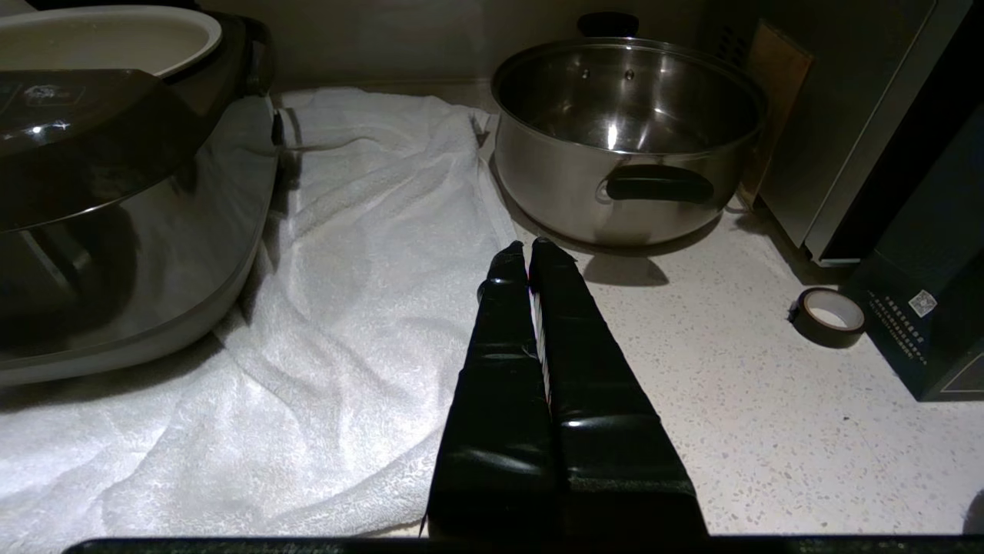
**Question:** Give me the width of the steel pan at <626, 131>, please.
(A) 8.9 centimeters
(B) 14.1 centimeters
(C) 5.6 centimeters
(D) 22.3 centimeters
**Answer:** (D)

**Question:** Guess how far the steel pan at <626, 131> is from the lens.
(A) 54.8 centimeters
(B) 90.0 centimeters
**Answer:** (A)

